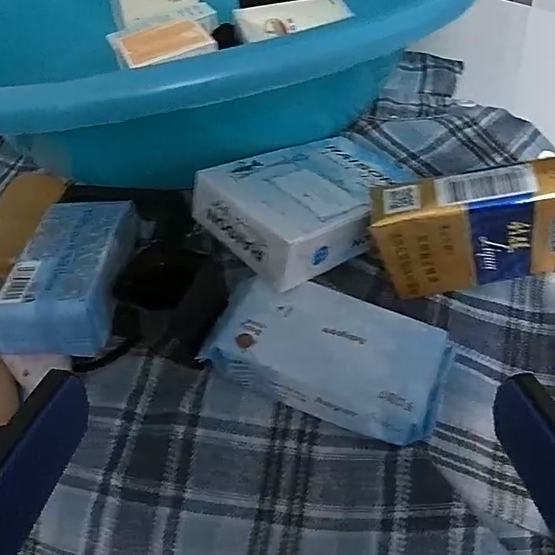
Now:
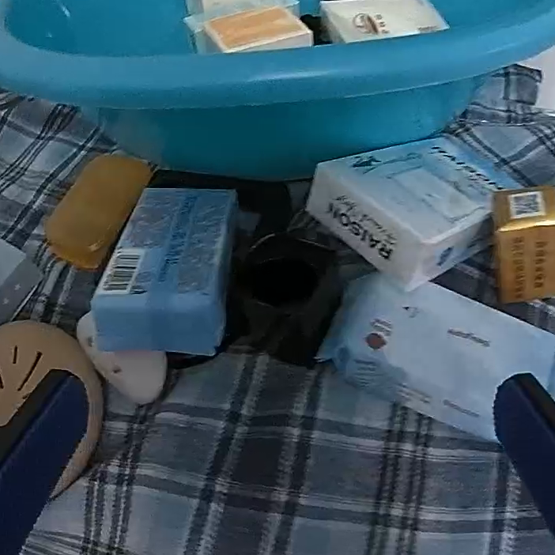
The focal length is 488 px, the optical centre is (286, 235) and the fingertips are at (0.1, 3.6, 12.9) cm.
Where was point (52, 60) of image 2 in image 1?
out of view
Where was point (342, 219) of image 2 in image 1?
[220, 224]
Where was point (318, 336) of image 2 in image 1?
[200, 337]
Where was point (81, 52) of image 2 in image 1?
out of view
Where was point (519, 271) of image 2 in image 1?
[407, 266]
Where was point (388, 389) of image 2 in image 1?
[265, 388]
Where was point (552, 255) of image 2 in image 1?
[437, 249]
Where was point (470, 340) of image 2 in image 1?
[345, 338]
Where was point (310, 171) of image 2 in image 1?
[194, 178]
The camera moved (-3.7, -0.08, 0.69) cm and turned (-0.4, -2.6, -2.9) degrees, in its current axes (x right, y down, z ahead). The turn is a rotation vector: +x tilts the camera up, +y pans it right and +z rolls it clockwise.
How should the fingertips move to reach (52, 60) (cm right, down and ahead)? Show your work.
Match in image 1: out of view, so can't triangulate
Estimated depth ≈ 15.3 cm
Right of the camera ≈ -8.4 cm
Down from the camera ≈ -6.3 cm
Offset = (right, down, depth) − fingertips = (-8.4, -6.3, 15.3) − (0.1, 3.6, 12.9) = (-8.5, -9.9, 2.4) cm
Between the fingers? no
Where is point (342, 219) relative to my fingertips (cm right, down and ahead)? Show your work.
Match in image 1: (220, 224)
Lens distortion: small
Corrected for the turn = (220, 224) rotated by (0.4, 2.6, 2.9) degrees = (243, 218)
Shift in x = 243 − 342 = -99 px
Pixels from centre = 243 − 286 = -43 px
Depth = (focal length × move right − pixels from centre × move ahead) / shift = (488 × (-3.7) − (-43) × 0.69) / (-99) = (-1805.6 − (-29.67)) / (-99) = -1775.93 / (-99) = 17.9 cm
Right of the camera = (x − centre x) × depth / focal length = (342 − 286) × 17.9 / 488 = 2.1 cm
Down from the camera = (y − centre y) × depth / focal length = (219 − 235) × 17.9 / 488 = -0.6 cm
Offset = (right, down, depth) − fingertips = (2.1, -0.6, 17.9) − (0.1, 3.6, 12.9) = (2.0, -4.2, 5.0) cm
Between the fingers? no
